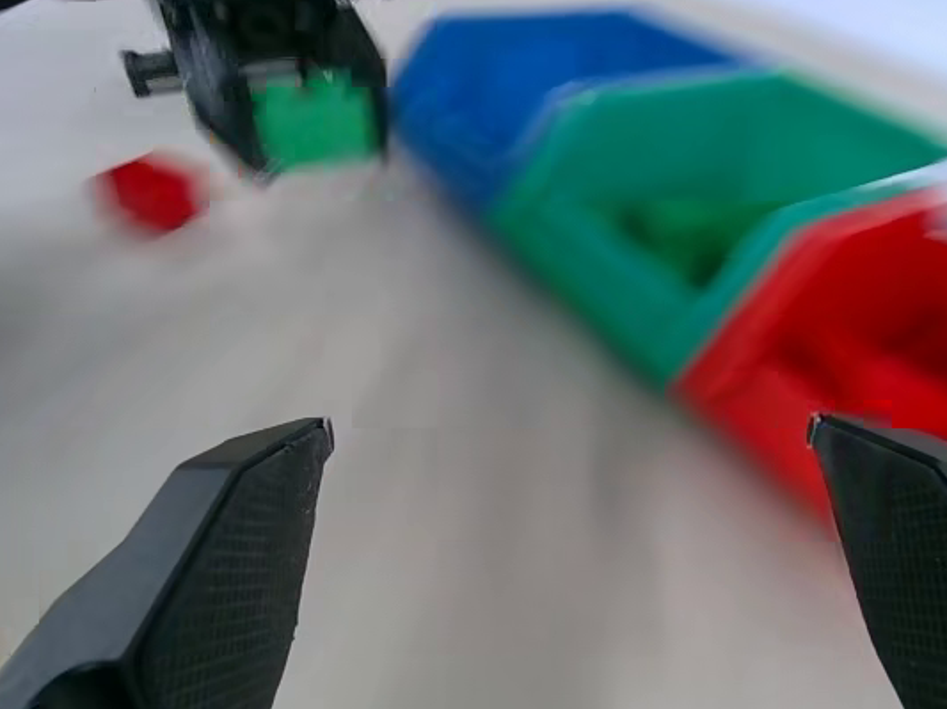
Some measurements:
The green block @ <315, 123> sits 21.2 centimeters from the camera.
